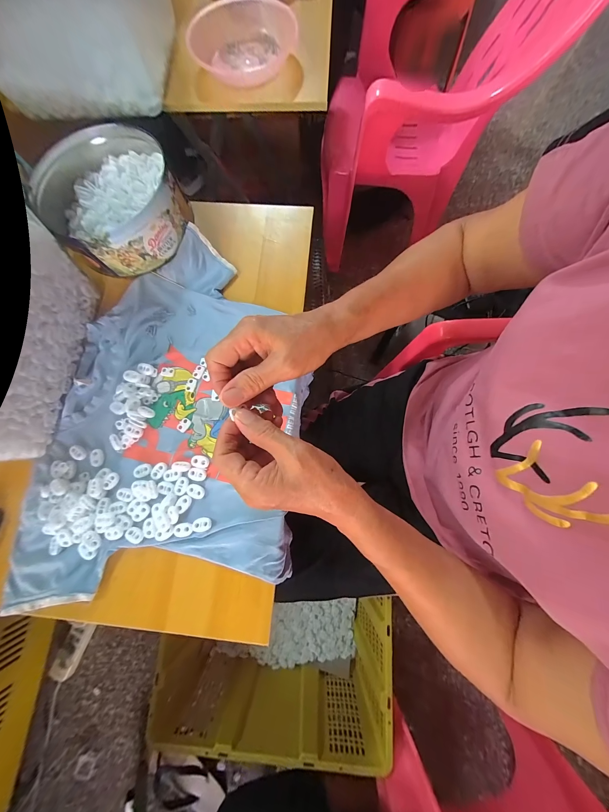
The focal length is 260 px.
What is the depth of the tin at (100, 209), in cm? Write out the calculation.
Endpoints: (77, 131), (143, 274)
Real span ≈ 23.5 cm
Span in pixels = √((143 - 77)² + (274 - 131)²) = 157 px
Depth = focal length · real span / span in pixels = 260 · 23.5 / 157 = 38.9 cm
